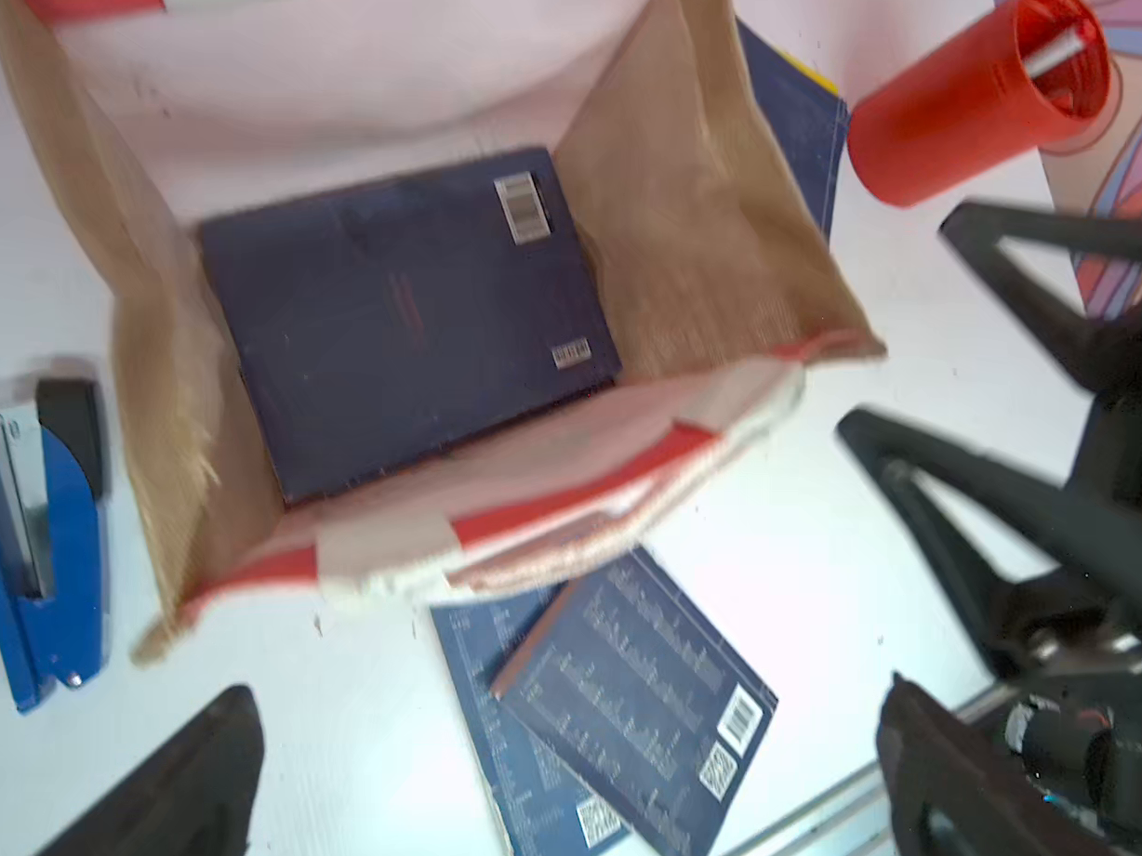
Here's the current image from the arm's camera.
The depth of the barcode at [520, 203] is 15.3 inches.
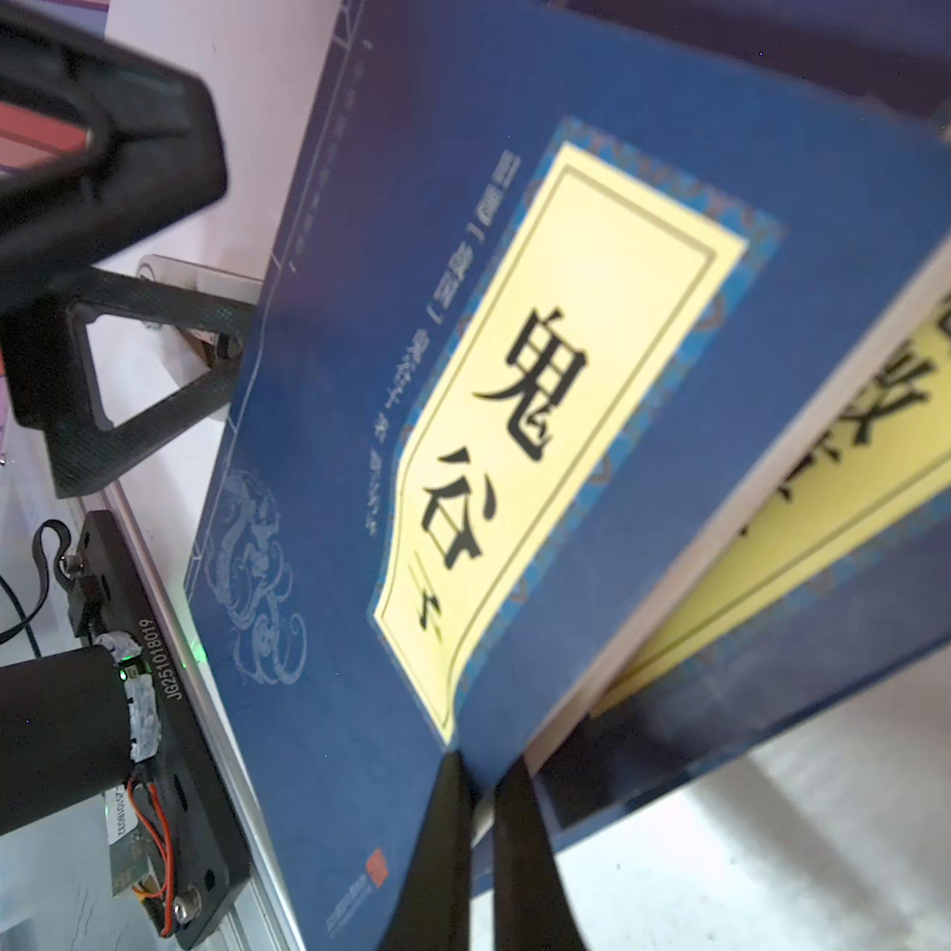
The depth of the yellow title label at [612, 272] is 3.0 inches.
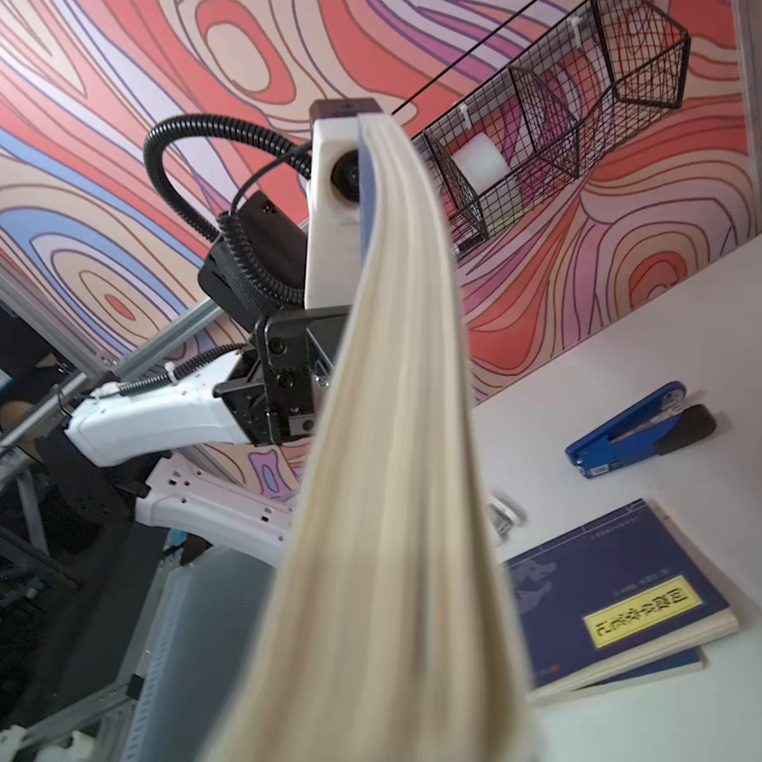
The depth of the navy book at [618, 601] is 16.0 inches.
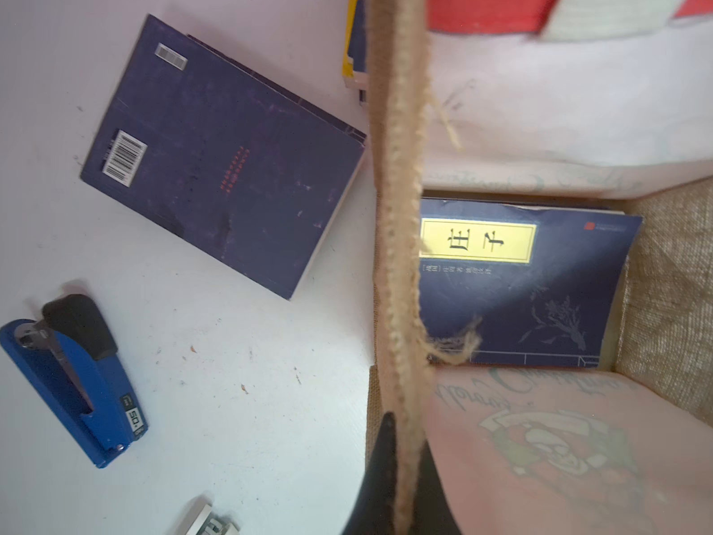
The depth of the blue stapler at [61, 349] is 11.0 inches.
